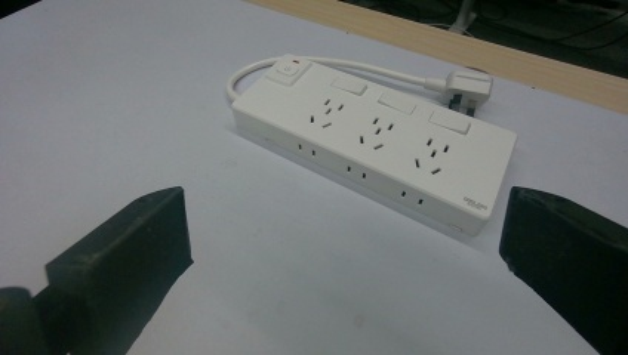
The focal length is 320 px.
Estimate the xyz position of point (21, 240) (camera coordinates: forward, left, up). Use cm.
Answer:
(23.1, 21.0, -4.6)

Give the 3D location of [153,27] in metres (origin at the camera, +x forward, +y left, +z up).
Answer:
(0.396, 0.198, 0.185)

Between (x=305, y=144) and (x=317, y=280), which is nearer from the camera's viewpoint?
(x=317, y=280)

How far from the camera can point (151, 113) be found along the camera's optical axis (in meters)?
0.304

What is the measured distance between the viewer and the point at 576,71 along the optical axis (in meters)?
0.350

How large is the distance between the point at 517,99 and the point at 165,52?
0.370m

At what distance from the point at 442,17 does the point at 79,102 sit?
63.43 inches

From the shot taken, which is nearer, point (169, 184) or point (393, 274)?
point (393, 274)

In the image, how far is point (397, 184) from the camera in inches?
8.81

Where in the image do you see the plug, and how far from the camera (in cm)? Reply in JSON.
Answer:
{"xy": [467, 83], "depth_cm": 26.2}

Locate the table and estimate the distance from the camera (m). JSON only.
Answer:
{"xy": [474, 51], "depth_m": 0.379}

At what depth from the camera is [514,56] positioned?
1.214ft

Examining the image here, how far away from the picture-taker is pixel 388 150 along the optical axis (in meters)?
0.235

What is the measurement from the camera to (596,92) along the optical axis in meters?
0.330

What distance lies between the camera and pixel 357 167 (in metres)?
0.235

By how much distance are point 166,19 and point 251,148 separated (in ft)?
0.841

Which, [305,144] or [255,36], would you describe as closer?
[305,144]

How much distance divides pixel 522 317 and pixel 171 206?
208 millimetres

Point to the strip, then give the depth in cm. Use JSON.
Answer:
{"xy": [378, 145], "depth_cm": 23.8}

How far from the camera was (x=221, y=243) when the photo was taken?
224mm
